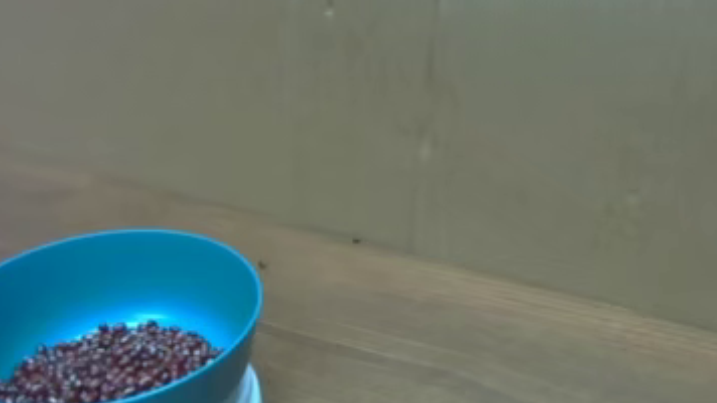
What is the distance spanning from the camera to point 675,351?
1.726 ft

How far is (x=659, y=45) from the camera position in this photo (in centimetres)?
48.5

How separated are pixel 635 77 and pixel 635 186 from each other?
94 millimetres

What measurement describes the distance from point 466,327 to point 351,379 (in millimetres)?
118

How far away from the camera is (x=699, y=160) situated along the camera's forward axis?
503mm

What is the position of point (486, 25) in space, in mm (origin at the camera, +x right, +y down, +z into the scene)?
(107, -146, 538)

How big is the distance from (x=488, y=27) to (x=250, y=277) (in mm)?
283

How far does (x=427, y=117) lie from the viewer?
1.943 ft

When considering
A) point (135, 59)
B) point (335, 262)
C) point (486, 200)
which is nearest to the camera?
point (486, 200)

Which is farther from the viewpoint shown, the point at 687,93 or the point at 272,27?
the point at 272,27

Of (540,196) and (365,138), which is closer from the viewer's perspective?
(540,196)

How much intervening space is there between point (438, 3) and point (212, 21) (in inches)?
8.84

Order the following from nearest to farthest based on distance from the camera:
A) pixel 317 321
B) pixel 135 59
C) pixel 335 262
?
pixel 317 321, pixel 335 262, pixel 135 59

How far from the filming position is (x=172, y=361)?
17.10 inches

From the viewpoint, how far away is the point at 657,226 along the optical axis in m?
0.54

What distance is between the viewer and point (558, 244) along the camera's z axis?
58.5cm

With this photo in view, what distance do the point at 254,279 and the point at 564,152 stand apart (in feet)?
0.95

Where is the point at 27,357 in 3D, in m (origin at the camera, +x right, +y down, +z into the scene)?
(-0.201, 0.097, 0.433)

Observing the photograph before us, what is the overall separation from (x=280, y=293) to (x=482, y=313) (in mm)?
179

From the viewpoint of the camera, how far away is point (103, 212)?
2.337ft

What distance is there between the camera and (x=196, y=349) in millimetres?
447

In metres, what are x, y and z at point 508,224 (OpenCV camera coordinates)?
(0.141, 0.022, 0.600)

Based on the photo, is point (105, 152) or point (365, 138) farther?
point (105, 152)
